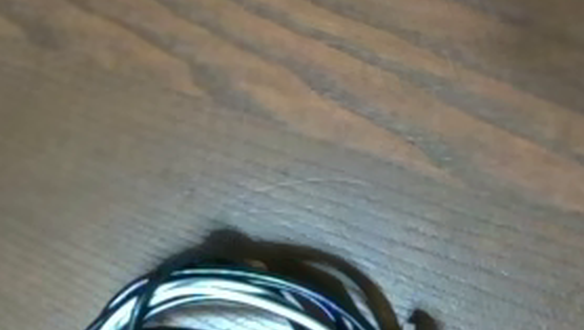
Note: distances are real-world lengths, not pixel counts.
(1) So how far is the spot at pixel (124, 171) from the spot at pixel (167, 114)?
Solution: 30 mm.
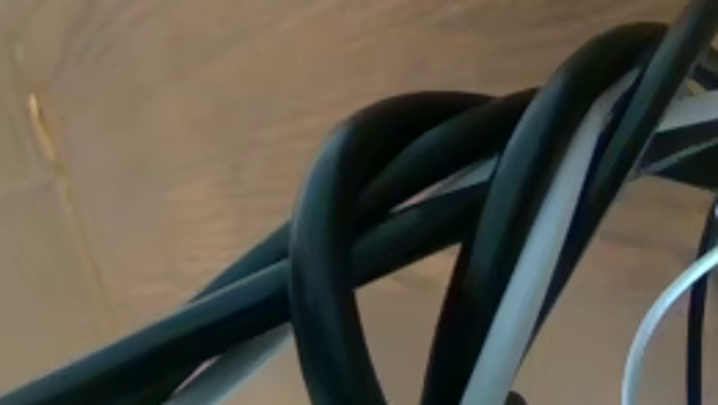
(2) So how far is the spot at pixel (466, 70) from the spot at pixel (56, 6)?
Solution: 519 mm.
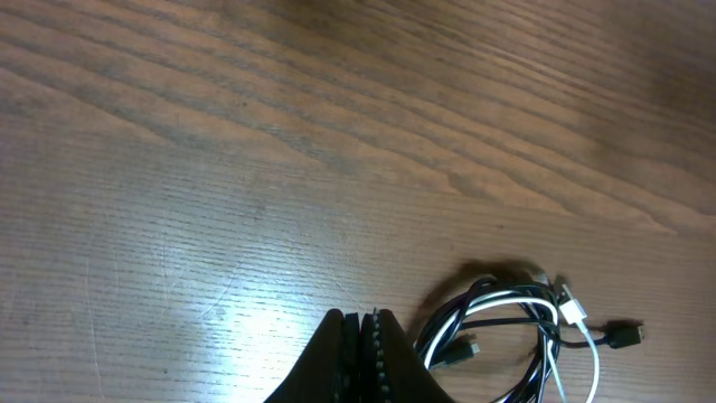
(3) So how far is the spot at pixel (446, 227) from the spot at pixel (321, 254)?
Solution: 84 mm.
